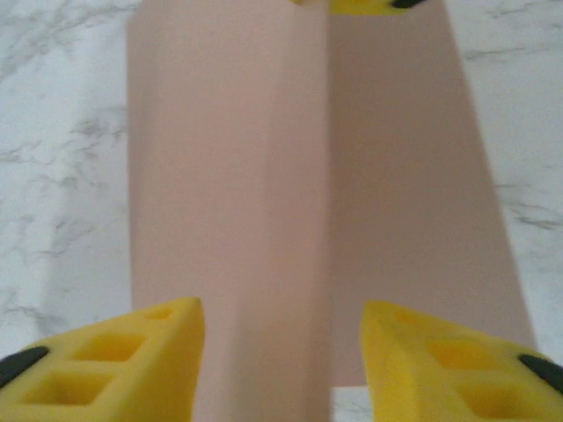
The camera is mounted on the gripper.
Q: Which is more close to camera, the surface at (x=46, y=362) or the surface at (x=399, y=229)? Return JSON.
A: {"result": "surface at (x=46, y=362)"}
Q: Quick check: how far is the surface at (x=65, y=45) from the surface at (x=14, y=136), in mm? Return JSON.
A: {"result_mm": 113}
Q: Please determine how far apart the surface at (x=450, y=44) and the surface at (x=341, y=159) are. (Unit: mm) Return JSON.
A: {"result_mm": 97}
